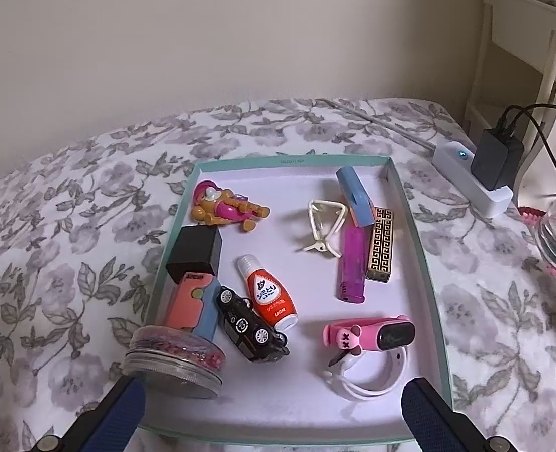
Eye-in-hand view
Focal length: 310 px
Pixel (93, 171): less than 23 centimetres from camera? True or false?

False.

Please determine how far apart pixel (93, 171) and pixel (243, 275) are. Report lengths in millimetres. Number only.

371

